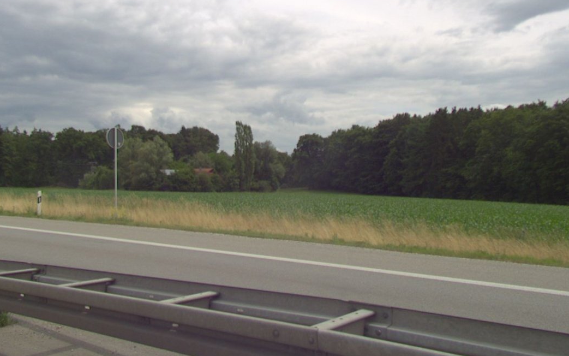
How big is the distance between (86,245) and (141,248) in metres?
1.25

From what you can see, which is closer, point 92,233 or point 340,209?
point 92,233

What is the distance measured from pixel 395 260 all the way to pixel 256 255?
2701mm

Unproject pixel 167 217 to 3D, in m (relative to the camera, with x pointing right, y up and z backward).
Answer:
(-7.84, -2.53, -35.66)

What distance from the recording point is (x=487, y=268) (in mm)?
9649

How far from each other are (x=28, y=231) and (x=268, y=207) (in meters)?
38.7

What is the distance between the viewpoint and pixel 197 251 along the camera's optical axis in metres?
11.3

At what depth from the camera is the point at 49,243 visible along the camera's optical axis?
40.7 feet

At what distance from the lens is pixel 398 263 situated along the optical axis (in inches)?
394

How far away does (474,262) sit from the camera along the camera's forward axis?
10.2 m

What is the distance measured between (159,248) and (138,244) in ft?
3.54

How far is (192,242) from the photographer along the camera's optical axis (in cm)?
1310

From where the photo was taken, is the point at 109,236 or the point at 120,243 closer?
the point at 120,243

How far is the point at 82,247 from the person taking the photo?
11724mm

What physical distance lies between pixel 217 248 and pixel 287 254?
5.64ft

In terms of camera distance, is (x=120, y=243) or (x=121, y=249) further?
(x=120, y=243)

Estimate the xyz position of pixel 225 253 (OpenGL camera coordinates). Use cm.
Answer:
(-121, -148, -1102)

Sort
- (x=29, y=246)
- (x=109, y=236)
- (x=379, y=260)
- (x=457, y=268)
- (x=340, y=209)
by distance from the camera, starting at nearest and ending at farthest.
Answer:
1. (x=457, y=268)
2. (x=379, y=260)
3. (x=29, y=246)
4. (x=109, y=236)
5. (x=340, y=209)

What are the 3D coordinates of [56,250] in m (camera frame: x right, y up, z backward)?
(-4.80, -1.49, -11.09)

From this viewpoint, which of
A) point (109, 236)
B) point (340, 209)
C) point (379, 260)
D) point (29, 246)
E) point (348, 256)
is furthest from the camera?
point (340, 209)

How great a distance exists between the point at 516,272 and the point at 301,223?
2177 cm

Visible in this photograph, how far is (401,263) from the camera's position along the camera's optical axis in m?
9.98

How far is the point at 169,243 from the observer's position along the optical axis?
1267 cm
